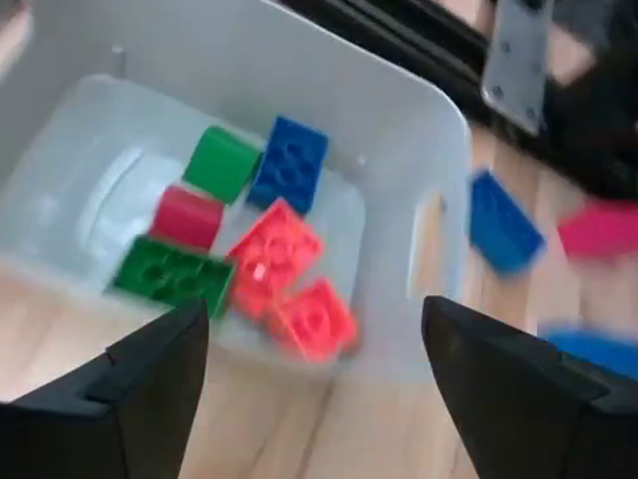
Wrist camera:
**Question:** Which side of the image would the red block at <189, 213> move toward on its way to the blue block at <295, 148>, the left or the right?
**Answer:** Right.

**Question:** From the camera's view, does the bin at <41, 178> sit to the right or to the left of the stubby orange block at <278, 250>?
**Answer:** Left.

**Question:** is the stubby orange block at <278, 250> down or up from the blue block at <295, 148> in the frame
**Answer:** Down.

